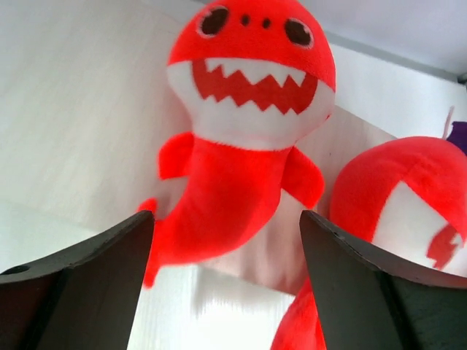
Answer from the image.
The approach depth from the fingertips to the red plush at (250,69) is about 7.6cm.
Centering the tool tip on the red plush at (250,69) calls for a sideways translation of 1.4cm right.
